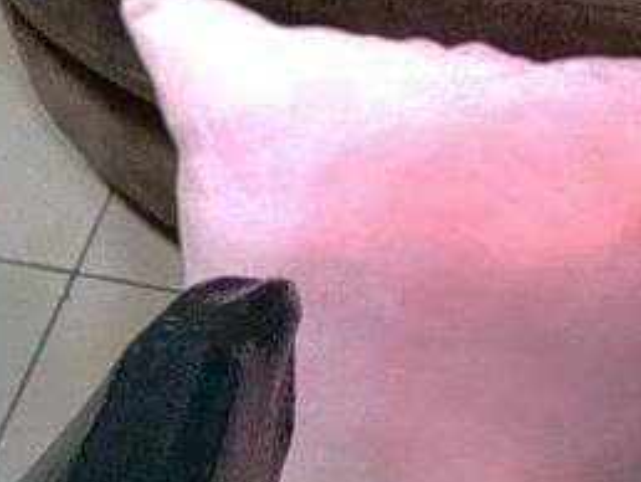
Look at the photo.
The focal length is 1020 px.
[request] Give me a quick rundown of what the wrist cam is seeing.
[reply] A pink pillow-like piece of fabric fills most of the view, resting against something dark brown with a curved edge. A dark gripper finger comes in from the lower left. Pale floor tiles with dark grout lines show on the left.
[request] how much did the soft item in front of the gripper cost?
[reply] I can't tell its price from a photo.
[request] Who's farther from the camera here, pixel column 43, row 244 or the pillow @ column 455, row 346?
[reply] My answer is pixel column 43, row 244.
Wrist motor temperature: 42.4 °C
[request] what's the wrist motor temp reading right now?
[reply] The wrist motor temperature reads 42.4 °C.
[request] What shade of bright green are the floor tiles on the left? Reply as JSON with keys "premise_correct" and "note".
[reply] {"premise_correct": false, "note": "The tiles are not bright green; they are a pale greyish colour."}
